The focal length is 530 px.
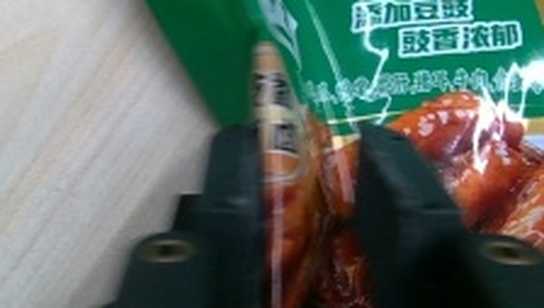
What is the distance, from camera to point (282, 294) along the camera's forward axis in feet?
0.261

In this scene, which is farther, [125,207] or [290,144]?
[125,207]

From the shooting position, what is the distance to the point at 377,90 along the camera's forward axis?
0.315 feet

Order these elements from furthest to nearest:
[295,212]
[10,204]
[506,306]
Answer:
[10,204] > [295,212] > [506,306]

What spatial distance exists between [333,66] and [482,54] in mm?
28

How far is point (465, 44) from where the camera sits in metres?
0.098

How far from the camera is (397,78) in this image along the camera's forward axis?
9.7 cm

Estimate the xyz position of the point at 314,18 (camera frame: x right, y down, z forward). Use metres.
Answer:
(0.008, -0.026, 0.099)

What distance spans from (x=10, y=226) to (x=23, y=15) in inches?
2.02

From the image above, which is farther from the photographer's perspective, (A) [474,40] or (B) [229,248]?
(A) [474,40]

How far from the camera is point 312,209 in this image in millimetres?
87

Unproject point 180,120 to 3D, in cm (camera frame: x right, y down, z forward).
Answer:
(-2.1, -0.8, 11.9)

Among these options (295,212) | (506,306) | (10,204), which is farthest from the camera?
(10,204)

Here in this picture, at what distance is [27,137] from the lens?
0.116 meters

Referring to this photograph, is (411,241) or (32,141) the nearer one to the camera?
(411,241)

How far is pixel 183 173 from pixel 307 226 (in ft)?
0.133

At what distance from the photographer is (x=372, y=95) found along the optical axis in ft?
0.315

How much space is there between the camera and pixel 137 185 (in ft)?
0.374

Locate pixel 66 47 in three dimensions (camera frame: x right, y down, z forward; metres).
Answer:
(-0.049, -0.025, 0.123)

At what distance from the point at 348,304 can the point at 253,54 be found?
45 mm

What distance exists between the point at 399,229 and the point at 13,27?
0.336 feet

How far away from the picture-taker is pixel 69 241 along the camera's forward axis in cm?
11.0
